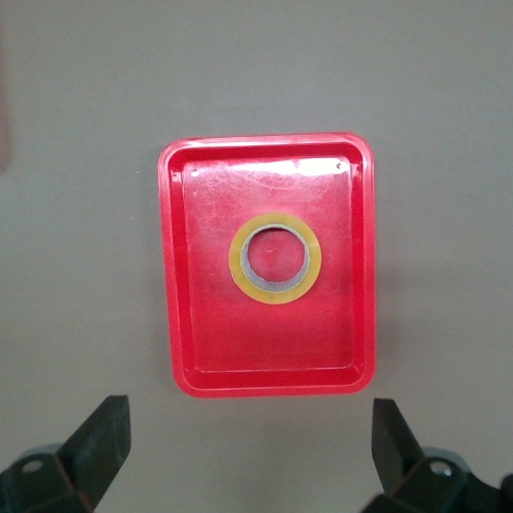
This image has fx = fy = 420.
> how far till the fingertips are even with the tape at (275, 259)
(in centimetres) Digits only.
38.9
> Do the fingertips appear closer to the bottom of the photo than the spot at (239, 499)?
no
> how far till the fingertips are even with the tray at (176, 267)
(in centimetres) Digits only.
36.7
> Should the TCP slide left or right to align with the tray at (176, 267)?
left
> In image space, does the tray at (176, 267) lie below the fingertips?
no
